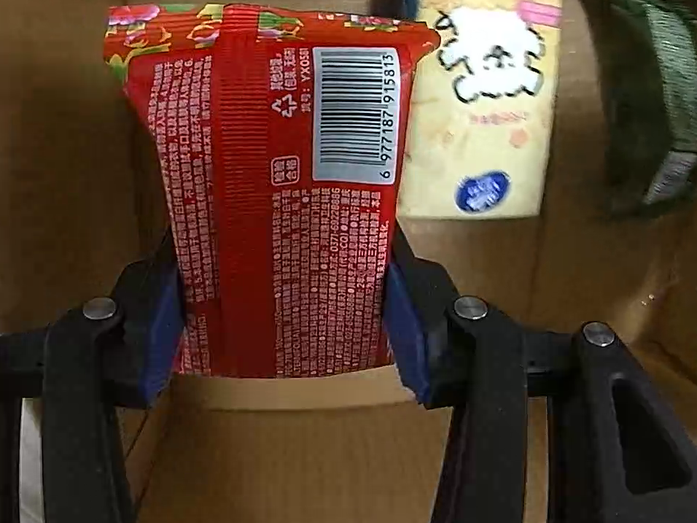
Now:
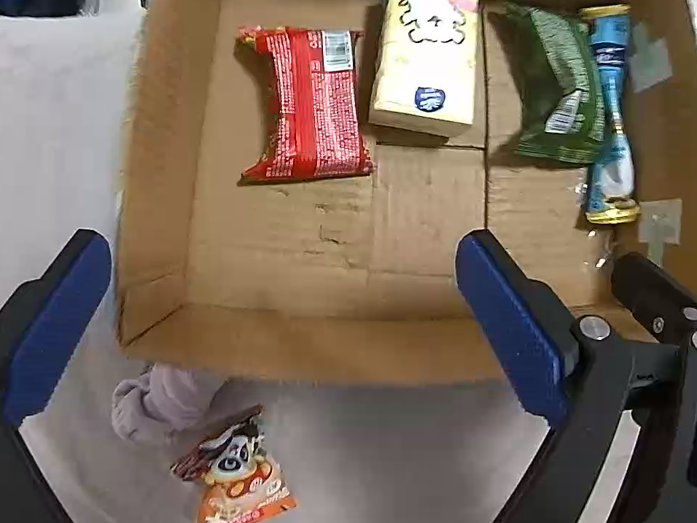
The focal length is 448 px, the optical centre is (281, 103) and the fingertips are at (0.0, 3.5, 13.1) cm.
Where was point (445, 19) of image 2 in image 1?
[512, 49]
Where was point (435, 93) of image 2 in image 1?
[492, 183]
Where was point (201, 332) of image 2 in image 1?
[185, 499]
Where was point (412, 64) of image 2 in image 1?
[458, 141]
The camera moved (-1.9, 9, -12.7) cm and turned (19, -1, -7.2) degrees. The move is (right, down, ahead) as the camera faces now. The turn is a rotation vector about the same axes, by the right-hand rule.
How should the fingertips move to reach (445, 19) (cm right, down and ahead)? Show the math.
Match in image 1: (512, 49)
Lens distortion: noticeable, but triangulation still works here
Corrected for the turn = (512, 49) rotated by (-19, 1, 7.2) degrees = (524, 231)
Disparity in y = 231 - 19 = 212 px
Pixels from centre = 231 - 103 = 128 px
Depth = (focal length · move down - pixels from centre · move ahead) / disparity = (448 · 9 - 128 · (-12.7)) / 212 = (4032 - (-1625.6)) / 212 = 5657.6 / 212 = 26.7 cm
Right of the camera ≈ 10.4 cm
Down from the camera ≈ -5.4 cm
Offset = (right, down, depth) - fingertips = (10.4, -5.4, 26.7) - (0.0, 3.5, 13.1) = (10.4, -8.9, 13.6) cm
Between the fingers? no
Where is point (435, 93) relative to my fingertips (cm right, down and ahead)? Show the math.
Match in image 1: (492, 183)
Lens distortion: noticeable, but triangulation still works here
Corrected for the turn = (492, 183) rotated by (-19, 1, 7.2) degrees = (508, 386)
Disparity in y = 386 - 93 = 293 px
Pixels from centre = 386 - 103 = 283 px
Depth = (focal length · move down - pixels from centre · move ahead) / disparity = (448 · 9 - 283 · (-12.7)) / 293 = (4032 - (-3594.1)) / 293 = 7626.1 / 293 = 26.0 cm
Right of the camera ≈ 9.3 cm
Down from the camera ≈ -0.6 cm
Offset = (right, down, depth) - fingertips = (9.3, -0.6, 26.0) - (0.0, 3.5, 13.1) = (9.3, -4.1, 12.9) cm
Between the fingers? no
